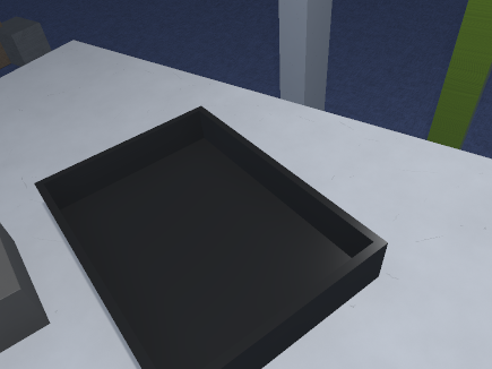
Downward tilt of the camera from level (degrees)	43
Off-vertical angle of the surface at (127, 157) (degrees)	0
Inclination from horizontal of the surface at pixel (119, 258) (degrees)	0
